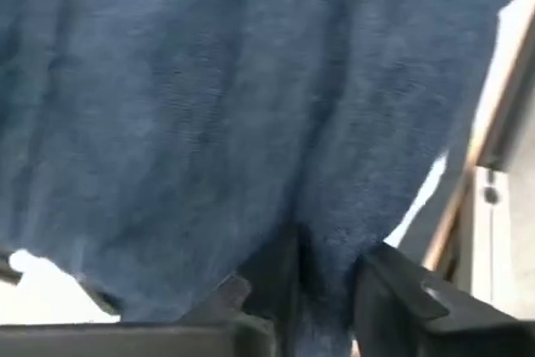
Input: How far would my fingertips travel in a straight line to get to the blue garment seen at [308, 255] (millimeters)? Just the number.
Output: 13
